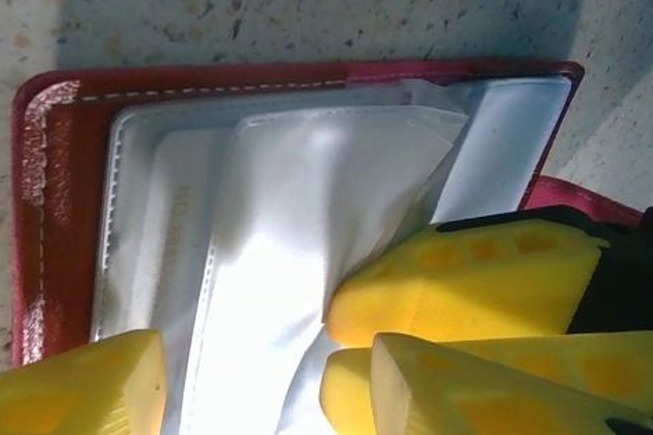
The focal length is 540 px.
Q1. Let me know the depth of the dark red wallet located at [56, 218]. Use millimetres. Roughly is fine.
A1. About 77 mm.

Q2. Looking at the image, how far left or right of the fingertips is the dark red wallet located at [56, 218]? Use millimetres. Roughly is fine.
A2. 30 mm to the left.

